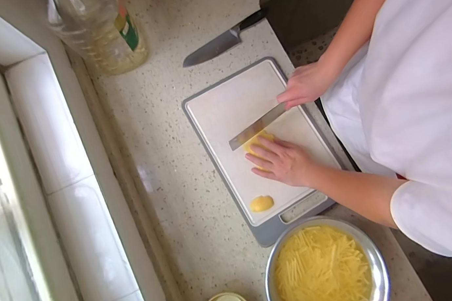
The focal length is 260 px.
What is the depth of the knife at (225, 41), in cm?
73.1
